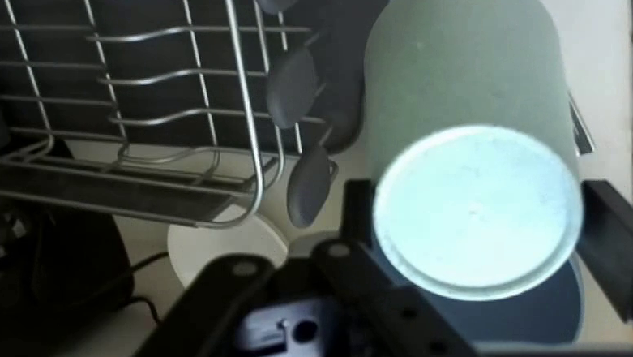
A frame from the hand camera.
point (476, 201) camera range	153 mm.
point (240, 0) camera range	386 mm.
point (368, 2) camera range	384 mm.
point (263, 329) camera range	116 mm.
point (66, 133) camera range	534 mm.
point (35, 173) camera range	509 mm.
